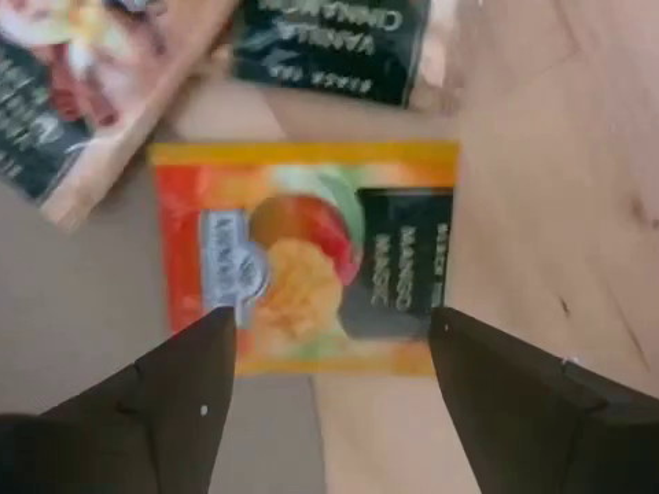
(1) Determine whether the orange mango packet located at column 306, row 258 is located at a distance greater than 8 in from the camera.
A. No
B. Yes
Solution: A
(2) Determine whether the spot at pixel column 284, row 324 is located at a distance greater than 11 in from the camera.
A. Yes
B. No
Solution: B
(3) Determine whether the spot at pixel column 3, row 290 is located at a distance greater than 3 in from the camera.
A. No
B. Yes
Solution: B
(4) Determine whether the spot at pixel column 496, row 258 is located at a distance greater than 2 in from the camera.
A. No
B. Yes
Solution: B
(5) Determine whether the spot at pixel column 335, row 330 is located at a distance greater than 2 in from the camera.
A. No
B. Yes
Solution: B
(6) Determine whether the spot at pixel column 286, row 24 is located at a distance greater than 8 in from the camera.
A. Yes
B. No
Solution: B
